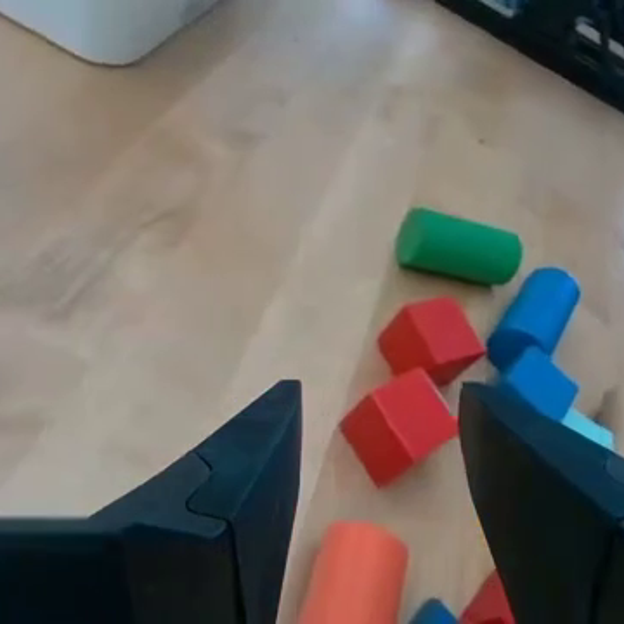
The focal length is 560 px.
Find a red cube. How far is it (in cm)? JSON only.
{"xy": [397, 425], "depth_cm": 20.4}
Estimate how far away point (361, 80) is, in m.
0.389
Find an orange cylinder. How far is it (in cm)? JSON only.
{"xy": [356, 564], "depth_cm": 17.3}
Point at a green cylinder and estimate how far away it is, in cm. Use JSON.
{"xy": [458, 243], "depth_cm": 28.5}
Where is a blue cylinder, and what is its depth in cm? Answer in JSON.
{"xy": [538, 312], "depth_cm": 27.4}
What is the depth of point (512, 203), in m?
0.373
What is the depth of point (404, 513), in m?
0.217
